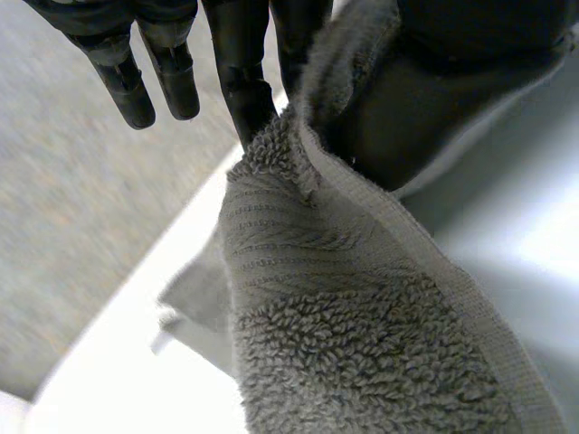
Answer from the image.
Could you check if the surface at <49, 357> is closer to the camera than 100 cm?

Yes.

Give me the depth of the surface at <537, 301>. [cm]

19.4 cm.

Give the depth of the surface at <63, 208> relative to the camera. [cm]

56.3 cm.

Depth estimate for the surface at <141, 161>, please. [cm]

61.1 cm.

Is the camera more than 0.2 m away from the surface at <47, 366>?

Yes.

